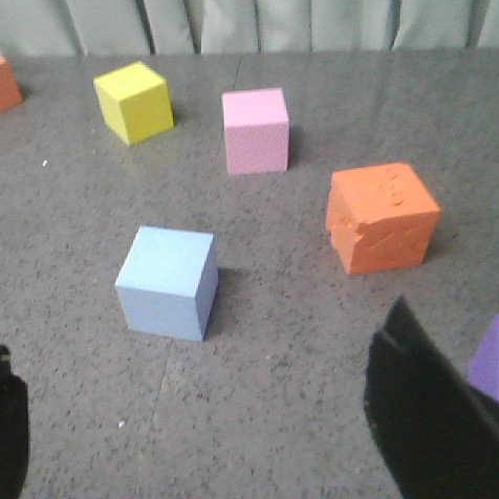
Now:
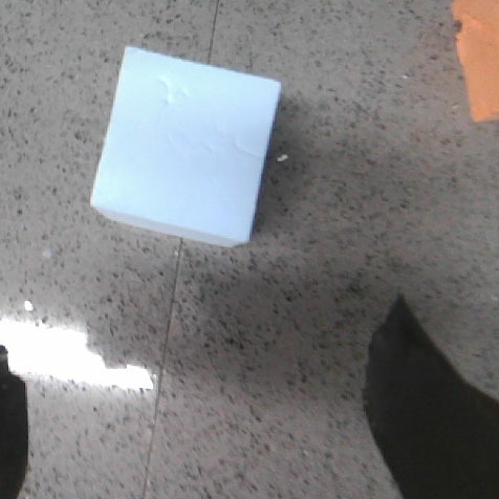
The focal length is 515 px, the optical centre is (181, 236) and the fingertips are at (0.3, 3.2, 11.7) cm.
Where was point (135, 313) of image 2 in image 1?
[139, 381]
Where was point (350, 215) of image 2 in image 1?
[277, 323]
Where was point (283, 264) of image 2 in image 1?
[236, 351]
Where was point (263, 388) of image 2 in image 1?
[222, 425]
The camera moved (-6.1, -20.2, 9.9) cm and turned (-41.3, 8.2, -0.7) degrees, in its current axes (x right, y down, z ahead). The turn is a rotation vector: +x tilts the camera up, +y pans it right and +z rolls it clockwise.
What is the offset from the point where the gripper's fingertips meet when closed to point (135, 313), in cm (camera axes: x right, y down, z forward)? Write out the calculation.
In image 1: (139, 381)
Lens distortion: small
Corrected for the turn = (139, 381) rotated by (41.3, -8.2, 0.7) degrees = (55, -14)
Parallax in y = -14 − 313 = -327 px
Pixels from centre = -14 − 236 = -250 px
Depth = (focal length × move down − pixels from centre × move ahead) ÷ parallax = (515 × (-20.2) − (-250) × 9.9) ÷ (-327) = (-10403 − (-2475)) ÷ (-327) = -7928 ÷ (-327) = 24.2 cm
Right of the camera = (x − centre x) × depth ÷ focal length = (135 − 181) × 24.2 ÷ 515 = -2.2 cm
Down from the camera = (y − centre y) × depth ÷ focal length = (313 − 236) × 24.2 ÷ 515 = 3.6 cm
Offset = (right, down, depth) − fingertips = (-2.2, 3.6, 24.2) − (0.3, 3.2, 11.7) = (-2.5, 0.4, 12.5) cm
Between the fingers? no
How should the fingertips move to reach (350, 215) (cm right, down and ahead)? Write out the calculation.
In image 1: (277, 323)
Lens distortion: small
Corrected for the turn = (277, 323) rotated by (41.3, -8.2, 0.7) degrees = (209, -80)
Parallax in y = -80 − 215 = -295 px
Pixels from centre = -80 − 236 = -316 px
Depth = (focal length × move down − pixels from centre × move ahead) ÷ parallax = (515 × (-20.2) − (-316) × 9.9) ÷ (-295) = (-10403 − (-3128.4)) ÷ (-295) = -7274.6 ÷ (-295) = 24.7 cm
Right of the camera = (x − centre x) × depth ÷ focal length = (350 − 181) × 24.7 ÷ 515 = 8.1 cm
Down from the camera = (y − centre y) × depth ÷ focal length = (215 − 236) × 24.7 ÷ 515 = -1.0 cm
Offset = (right, down, depth) − fingertips = (8.1, -1.0, 24.7) − (0.3, 3.2, 11.7) = (7.8, -4.2, 13.0) cm
Between the fingers? no
